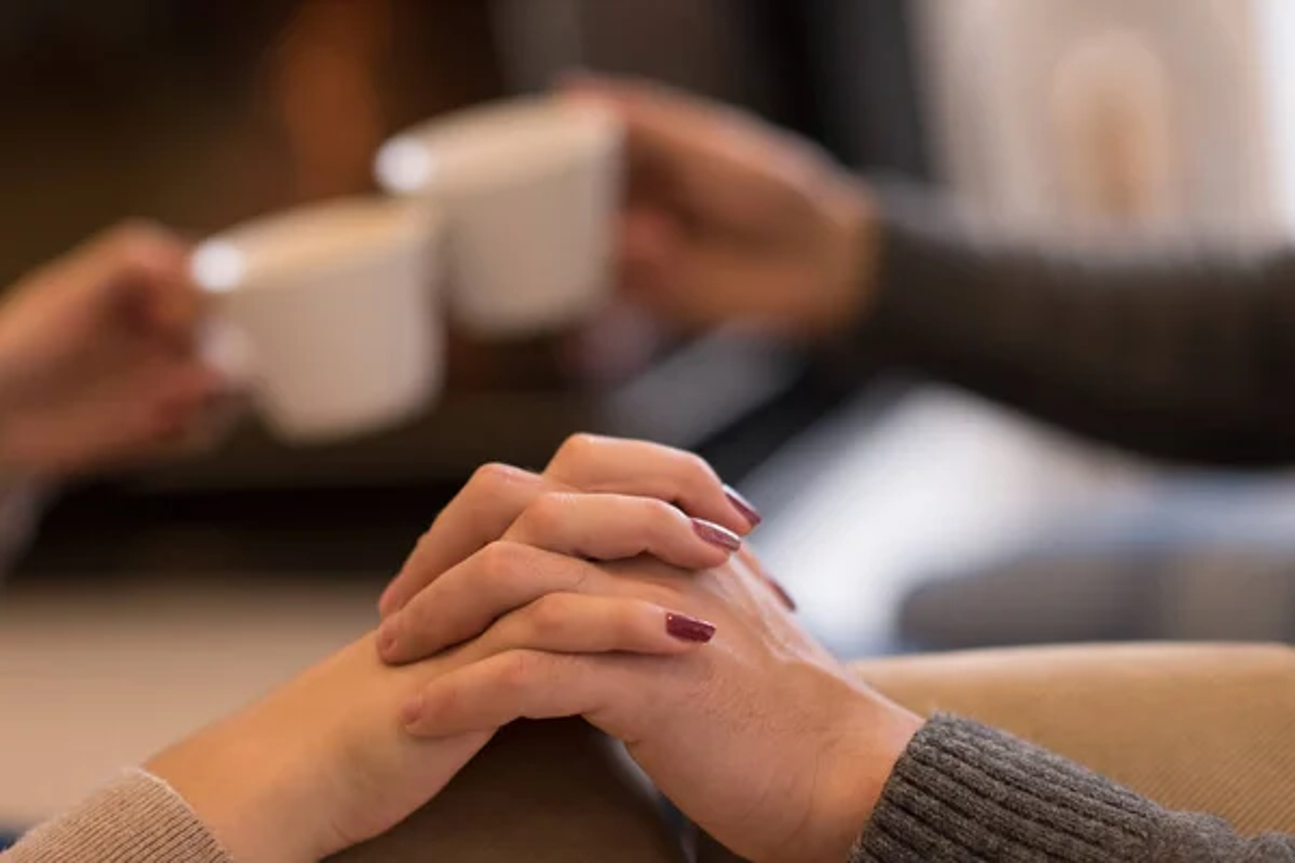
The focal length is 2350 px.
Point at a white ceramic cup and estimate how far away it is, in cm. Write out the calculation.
Position in the image: (329, 313)
Edges: (199, 247), (441, 376)
Apparent span = sqrt((441 - 199)^2 + (376 - 247)^2) = 274 px
Physical span: about 9.3 cm
Distance from the camera = focal length * physical span / apparent span = 2350 * 9.3 / 274 = 79.8 cm
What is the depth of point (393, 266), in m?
0.783
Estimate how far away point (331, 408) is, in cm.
81.0
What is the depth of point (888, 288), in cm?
94.2
